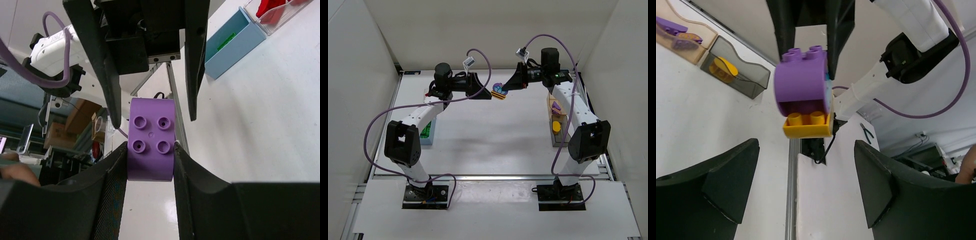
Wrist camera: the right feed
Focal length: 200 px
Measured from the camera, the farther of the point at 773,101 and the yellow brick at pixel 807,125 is the point at 773,101.
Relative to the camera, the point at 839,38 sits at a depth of 17.6 centimetres.
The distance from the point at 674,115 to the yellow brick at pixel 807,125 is 37.4 centimetres.
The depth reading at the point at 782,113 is 13.5 centimetres.
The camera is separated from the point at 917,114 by 121.4 centimetres.
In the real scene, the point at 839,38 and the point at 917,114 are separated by 121.7 centimetres, point to point.
